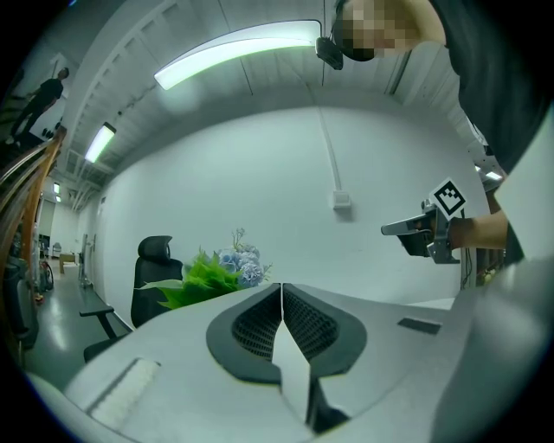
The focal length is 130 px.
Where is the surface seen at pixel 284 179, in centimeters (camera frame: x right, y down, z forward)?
(3.7, -24.4, 74.2)

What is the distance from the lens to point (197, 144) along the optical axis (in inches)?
37.55

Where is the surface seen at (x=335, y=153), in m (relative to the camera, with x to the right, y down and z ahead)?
(0.359, -0.424, 0.726)

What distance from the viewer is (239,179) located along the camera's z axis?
79.3 centimetres

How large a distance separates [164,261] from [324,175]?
1.100m

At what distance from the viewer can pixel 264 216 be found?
2.350ft

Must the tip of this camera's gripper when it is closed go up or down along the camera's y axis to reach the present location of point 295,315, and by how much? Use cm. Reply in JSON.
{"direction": "down", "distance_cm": 1.8}

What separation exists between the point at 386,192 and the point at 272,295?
2.864 feet

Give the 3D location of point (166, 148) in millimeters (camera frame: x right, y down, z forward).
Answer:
(-1220, -797, 1056)

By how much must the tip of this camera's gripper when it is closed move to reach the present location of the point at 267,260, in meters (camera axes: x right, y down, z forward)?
(-0.061, 0.157, 0.555)

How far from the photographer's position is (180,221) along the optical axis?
31.98 inches

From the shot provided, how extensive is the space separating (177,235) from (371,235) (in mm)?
1229

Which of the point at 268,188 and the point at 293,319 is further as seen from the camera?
the point at 268,188

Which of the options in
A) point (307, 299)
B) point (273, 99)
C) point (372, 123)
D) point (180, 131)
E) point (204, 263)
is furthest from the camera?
point (180, 131)

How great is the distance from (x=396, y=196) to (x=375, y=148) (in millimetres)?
359

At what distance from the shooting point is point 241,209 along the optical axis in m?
0.748

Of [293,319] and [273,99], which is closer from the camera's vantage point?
[293,319]

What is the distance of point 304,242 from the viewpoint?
25.75 inches

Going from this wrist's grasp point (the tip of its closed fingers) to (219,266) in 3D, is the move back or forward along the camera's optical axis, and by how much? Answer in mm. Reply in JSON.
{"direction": "forward", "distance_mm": 86}

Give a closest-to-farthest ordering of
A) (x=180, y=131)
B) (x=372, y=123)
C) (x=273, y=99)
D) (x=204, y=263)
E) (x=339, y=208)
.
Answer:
(x=204, y=263)
(x=339, y=208)
(x=372, y=123)
(x=273, y=99)
(x=180, y=131)

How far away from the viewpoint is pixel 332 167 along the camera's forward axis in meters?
0.709

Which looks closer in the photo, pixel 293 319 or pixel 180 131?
pixel 293 319

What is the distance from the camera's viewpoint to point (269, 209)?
72.0 cm

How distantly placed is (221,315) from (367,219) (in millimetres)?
767

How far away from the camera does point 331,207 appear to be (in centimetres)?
66.8

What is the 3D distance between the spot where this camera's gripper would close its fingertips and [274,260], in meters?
0.572

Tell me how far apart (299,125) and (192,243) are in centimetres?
110.1
